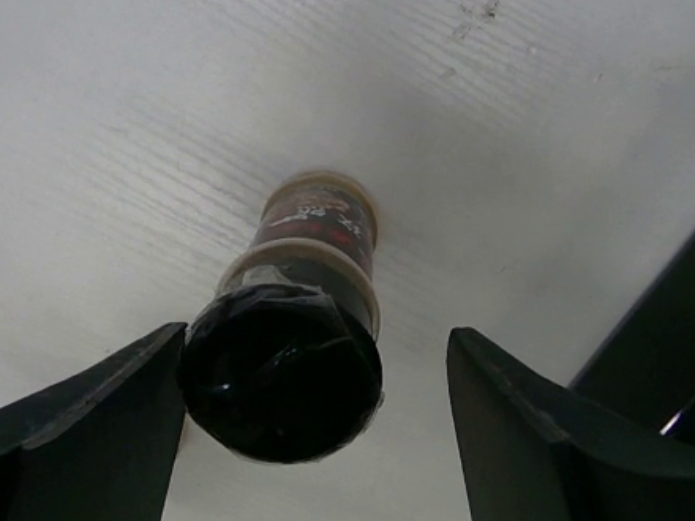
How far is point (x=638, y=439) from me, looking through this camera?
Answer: Approx. 80 millimeters
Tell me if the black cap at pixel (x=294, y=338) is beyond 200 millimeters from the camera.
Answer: No
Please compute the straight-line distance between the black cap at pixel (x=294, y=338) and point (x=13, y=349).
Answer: Approx. 174 millimeters
